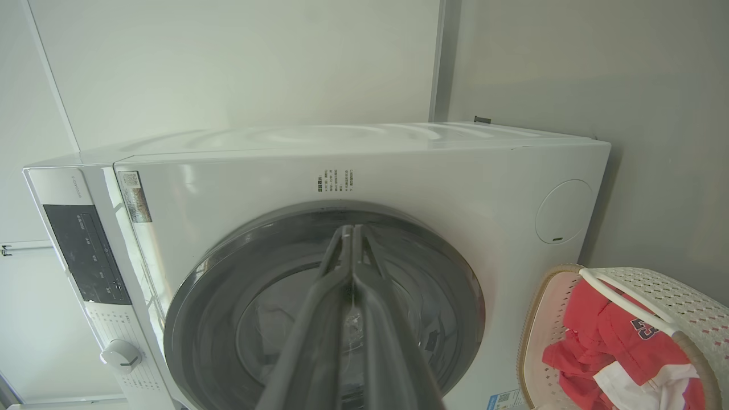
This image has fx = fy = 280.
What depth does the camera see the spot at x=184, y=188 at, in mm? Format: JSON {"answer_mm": 347}
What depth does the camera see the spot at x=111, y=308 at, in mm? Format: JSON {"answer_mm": 432}
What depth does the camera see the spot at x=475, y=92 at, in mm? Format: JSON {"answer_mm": 837}
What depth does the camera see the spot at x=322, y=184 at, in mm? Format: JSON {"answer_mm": 372}
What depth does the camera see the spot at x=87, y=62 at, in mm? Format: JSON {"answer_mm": 743}
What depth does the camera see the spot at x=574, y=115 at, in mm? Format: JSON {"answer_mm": 511}
